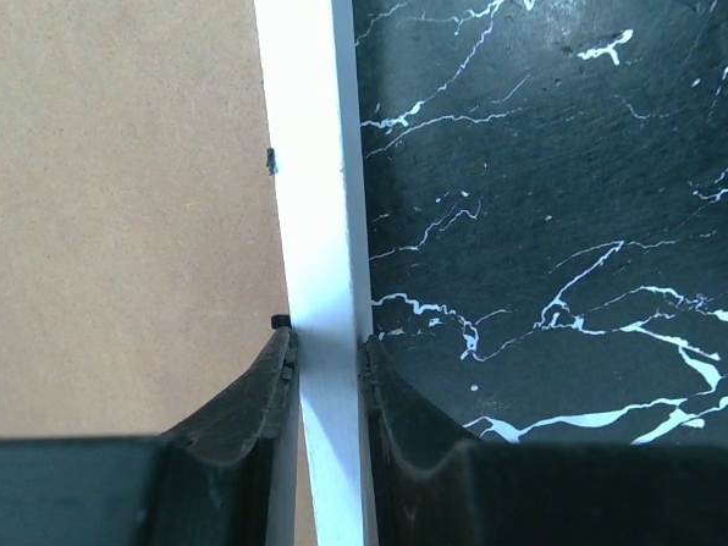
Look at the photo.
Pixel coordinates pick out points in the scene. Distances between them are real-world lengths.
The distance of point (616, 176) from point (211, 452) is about 0.16 meters.
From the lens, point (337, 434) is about 0.15 meters away.
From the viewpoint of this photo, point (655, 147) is 0.17 meters away.
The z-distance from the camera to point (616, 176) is 0.18 meters.
